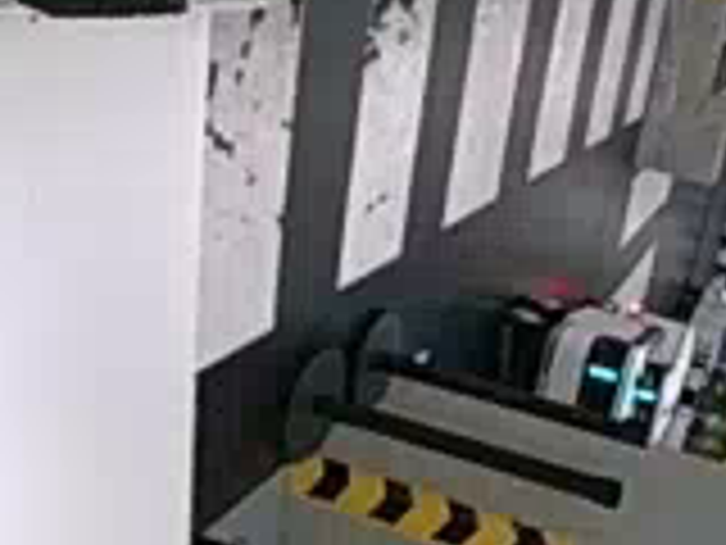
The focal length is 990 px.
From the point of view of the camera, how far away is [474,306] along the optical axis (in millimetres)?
3974

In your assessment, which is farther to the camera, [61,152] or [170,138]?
[170,138]

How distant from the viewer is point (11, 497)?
0.589 meters

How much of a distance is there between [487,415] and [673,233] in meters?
6.827

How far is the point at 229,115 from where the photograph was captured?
2068 millimetres

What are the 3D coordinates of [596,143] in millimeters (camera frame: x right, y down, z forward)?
(1269, -702, 5206)

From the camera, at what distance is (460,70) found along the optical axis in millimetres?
3133

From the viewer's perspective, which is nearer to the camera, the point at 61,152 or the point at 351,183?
the point at 61,152

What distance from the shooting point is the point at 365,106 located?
8.500 feet

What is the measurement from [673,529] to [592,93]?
2.723m

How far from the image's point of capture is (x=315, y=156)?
2.437 metres

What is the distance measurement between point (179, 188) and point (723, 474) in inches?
106.72

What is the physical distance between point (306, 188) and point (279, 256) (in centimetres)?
17.8

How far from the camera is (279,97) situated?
2211 mm

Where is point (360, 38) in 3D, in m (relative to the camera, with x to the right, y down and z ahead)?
(0.007, -0.575, 2.473)

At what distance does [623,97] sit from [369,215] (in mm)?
3225

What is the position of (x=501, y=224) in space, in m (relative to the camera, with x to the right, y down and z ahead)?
(0.578, -0.195, 4.011)

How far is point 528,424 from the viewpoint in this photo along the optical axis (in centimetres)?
320.8

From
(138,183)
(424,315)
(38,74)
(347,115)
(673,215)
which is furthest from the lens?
(673,215)

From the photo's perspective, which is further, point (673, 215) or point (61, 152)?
point (673, 215)

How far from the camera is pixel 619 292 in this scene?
24.394 feet

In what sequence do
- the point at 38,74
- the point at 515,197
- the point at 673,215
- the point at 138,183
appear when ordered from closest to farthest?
1. the point at 38,74
2. the point at 138,183
3. the point at 515,197
4. the point at 673,215

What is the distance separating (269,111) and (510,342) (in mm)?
2481
